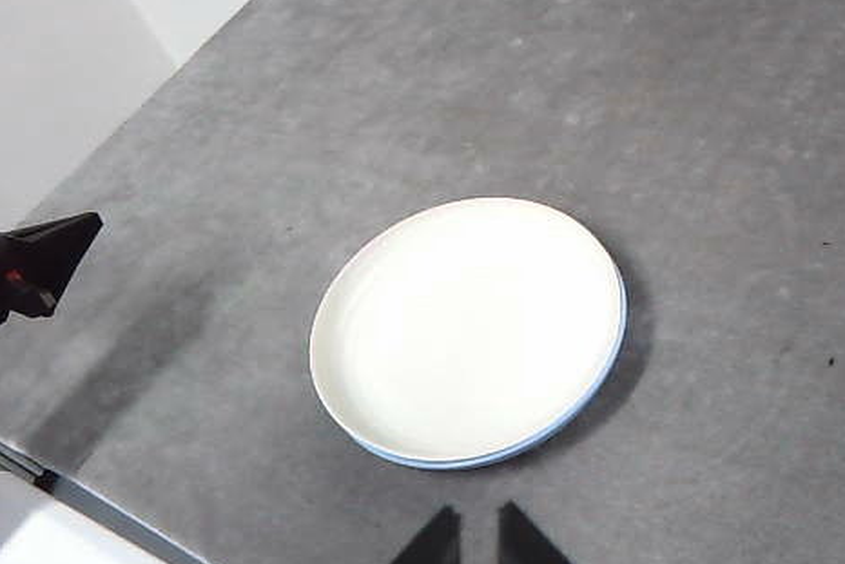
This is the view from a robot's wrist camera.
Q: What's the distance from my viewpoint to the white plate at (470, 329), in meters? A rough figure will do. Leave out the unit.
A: 0.54
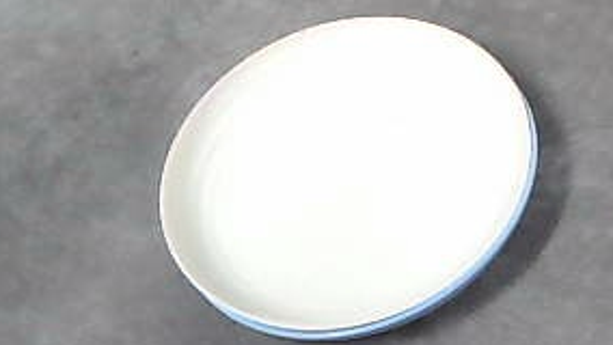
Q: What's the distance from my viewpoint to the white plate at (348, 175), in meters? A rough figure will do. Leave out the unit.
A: 0.54
